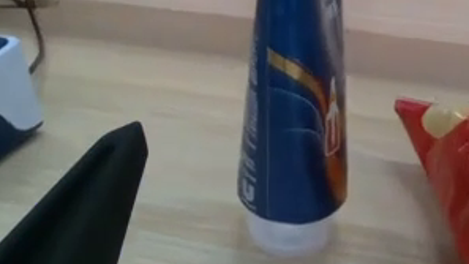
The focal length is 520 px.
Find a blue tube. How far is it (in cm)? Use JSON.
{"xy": [292, 157], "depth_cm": 23.5}
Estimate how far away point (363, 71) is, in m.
0.50
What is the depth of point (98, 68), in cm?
48.1
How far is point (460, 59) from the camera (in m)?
0.54
